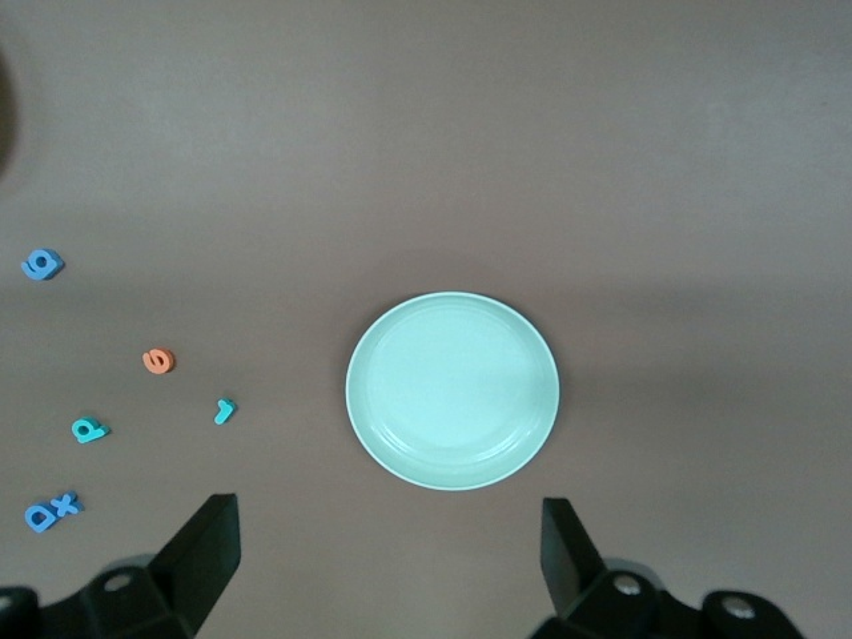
Q: Grasp planning: width of the blue plate at (454,378)?
A) 11.7 inches B) 7.8 inches
A: B
Q: Looking at this photo, what's the depth of the blue plate at (454,378)?
A) 19.6 inches B) 5.5 inches C) 10.4 inches D) 37.0 inches
A: A
